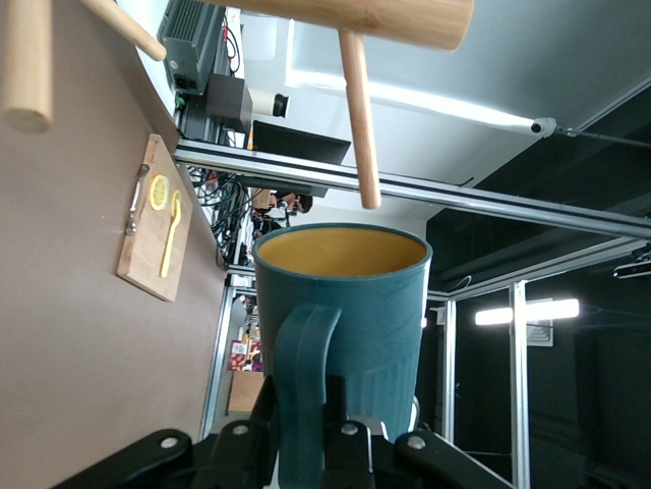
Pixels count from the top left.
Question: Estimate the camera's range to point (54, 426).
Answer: About 459mm from the camera.

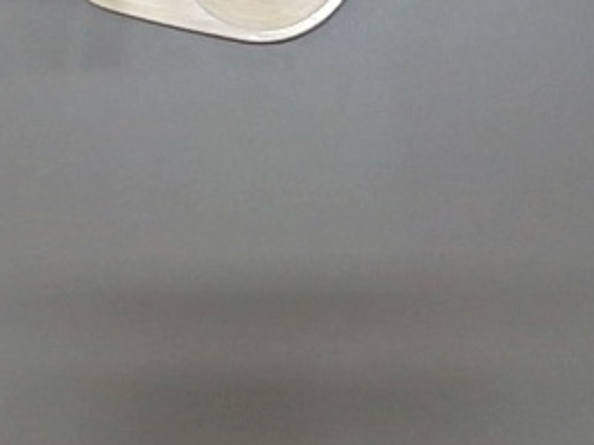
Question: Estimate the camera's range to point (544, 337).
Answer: About 607mm from the camera.

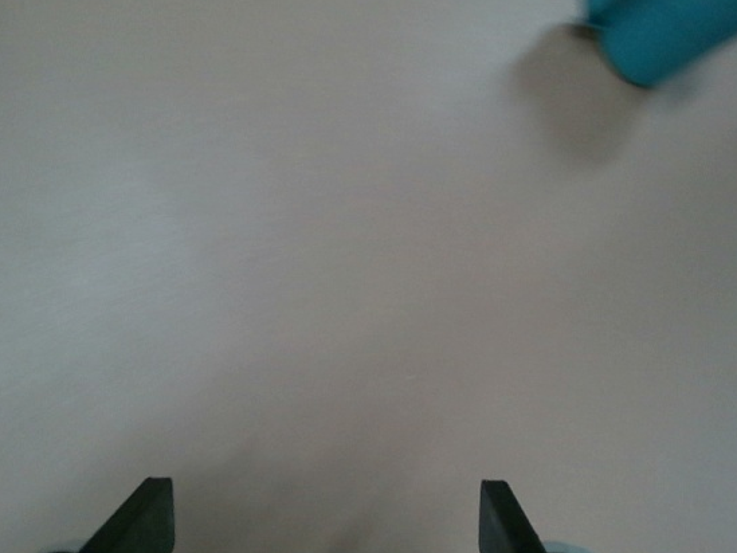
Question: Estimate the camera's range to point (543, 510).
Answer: About 294mm from the camera.

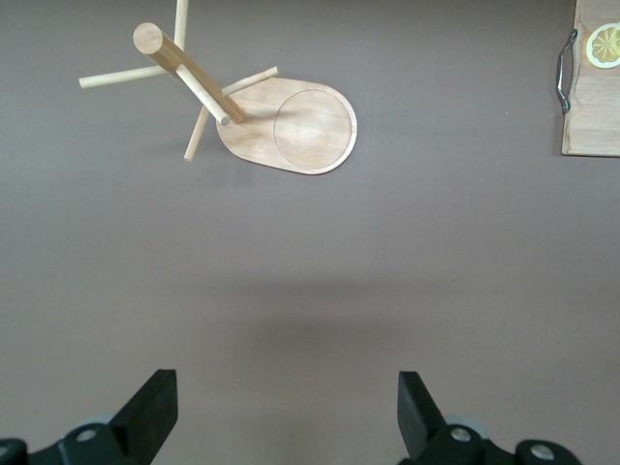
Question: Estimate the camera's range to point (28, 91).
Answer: About 594mm from the camera.

